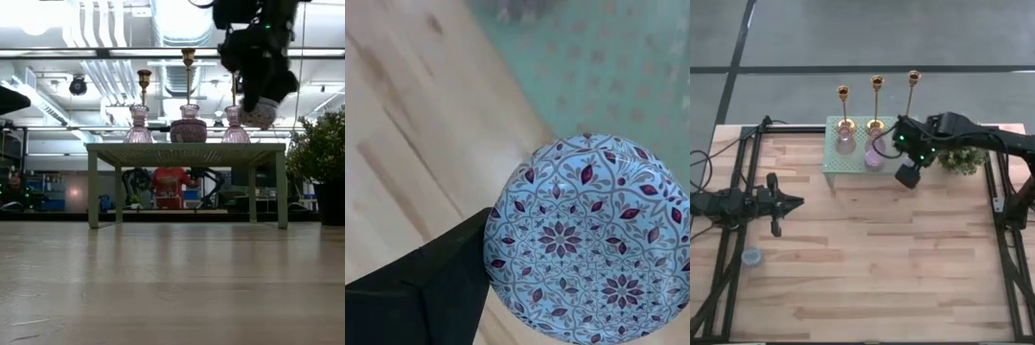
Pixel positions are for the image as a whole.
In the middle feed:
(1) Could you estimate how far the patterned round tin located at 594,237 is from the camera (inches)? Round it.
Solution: 3 in
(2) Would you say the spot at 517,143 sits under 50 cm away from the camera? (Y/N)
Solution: Y
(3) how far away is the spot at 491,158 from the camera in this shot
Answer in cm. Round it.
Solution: 29 cm
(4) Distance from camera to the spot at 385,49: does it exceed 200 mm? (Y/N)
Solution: Y
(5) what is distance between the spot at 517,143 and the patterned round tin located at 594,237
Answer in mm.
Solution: 210 mm
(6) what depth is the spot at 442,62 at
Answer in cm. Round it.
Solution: 29 cm
